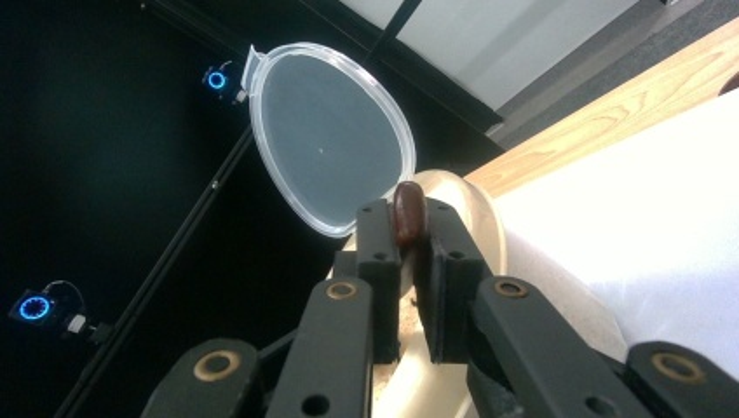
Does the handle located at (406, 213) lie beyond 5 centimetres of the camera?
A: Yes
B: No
A
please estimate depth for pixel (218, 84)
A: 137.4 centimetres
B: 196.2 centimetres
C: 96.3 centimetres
A
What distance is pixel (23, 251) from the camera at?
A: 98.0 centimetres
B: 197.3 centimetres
A
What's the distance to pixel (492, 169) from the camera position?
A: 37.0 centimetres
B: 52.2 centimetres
B
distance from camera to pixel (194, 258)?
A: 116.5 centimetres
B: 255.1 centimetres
A
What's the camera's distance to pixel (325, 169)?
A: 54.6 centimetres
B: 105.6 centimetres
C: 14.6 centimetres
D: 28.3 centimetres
D
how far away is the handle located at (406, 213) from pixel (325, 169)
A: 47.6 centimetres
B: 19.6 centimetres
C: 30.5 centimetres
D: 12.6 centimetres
B
